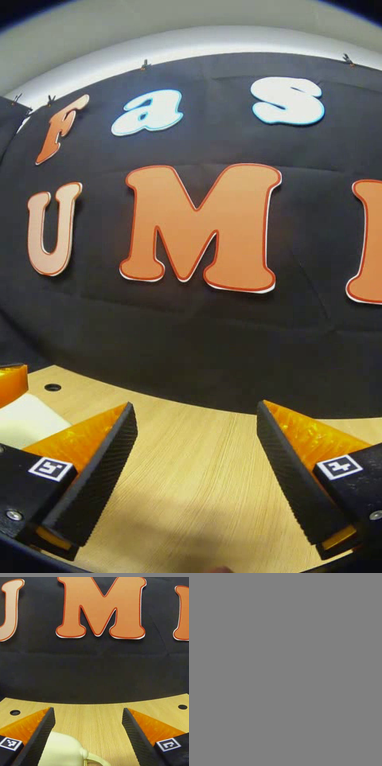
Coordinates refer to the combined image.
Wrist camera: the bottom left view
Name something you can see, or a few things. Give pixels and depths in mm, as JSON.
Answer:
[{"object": "wooden table", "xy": [94, 721], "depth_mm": 582}]

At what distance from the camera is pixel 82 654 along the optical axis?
0.561 meters

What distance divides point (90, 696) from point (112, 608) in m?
0.462

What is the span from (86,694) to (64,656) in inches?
9.21

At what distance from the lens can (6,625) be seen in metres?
0.472

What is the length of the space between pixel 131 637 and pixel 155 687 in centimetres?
33.9

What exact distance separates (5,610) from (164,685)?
867 millimetres

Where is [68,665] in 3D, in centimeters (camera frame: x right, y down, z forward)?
(-11.3, -2.7, 58.9)

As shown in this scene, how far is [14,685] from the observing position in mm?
620

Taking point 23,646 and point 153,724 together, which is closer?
point 153,724

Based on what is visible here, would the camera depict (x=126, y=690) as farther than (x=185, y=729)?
Yes

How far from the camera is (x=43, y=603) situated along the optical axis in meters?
0.454

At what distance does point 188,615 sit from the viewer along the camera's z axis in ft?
1.615

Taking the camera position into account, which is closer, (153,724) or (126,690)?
(153,724)

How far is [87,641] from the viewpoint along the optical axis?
536mm

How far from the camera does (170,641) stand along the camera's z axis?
0.554m

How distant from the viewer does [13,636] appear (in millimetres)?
498

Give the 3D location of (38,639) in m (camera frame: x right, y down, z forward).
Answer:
(-0.230, -0.144, 0.518)
